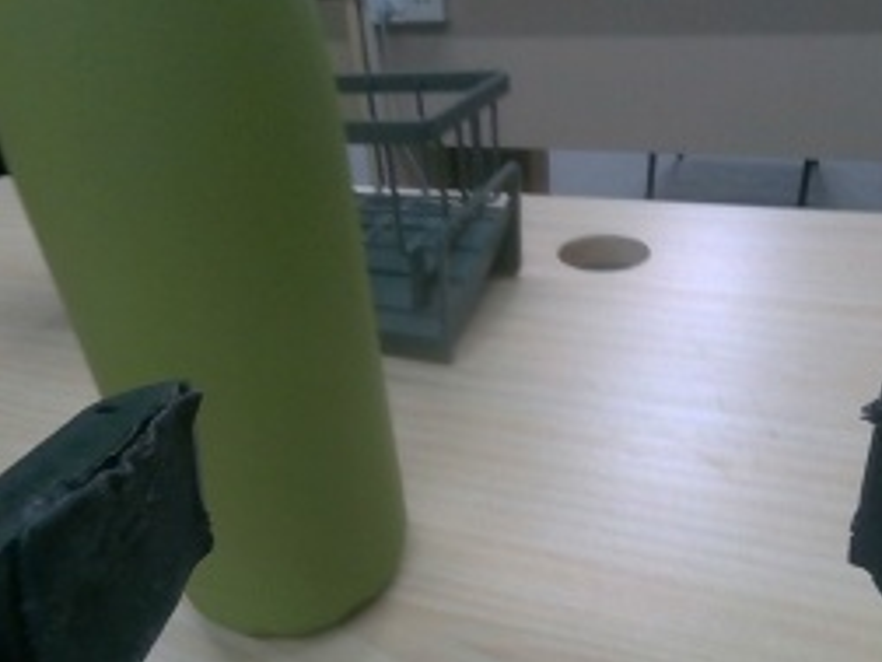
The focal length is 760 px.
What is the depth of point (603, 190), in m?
2.272
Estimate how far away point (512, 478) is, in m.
0.264
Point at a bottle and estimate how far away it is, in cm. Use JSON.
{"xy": [204, 257], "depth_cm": 15.3}
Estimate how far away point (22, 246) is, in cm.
49.9
